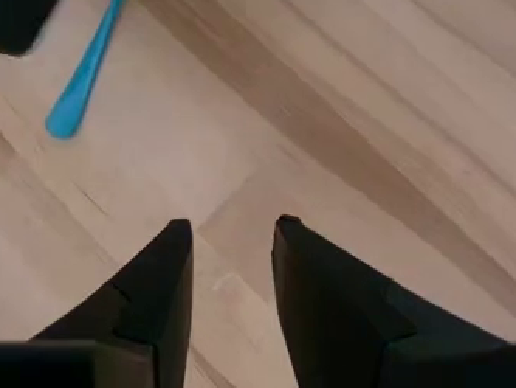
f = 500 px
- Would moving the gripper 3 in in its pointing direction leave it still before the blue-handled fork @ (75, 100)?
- Yes.
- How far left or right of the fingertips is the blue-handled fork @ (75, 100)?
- Left by 7.4 cm.
